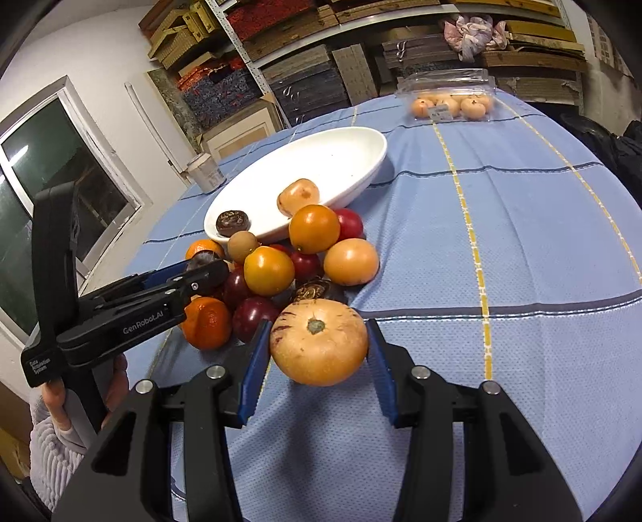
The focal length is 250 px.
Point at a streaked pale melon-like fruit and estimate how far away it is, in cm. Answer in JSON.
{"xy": [319, 347], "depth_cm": 9.9}
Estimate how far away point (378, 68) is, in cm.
108.5
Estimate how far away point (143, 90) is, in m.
0.995
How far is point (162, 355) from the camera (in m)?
0.226
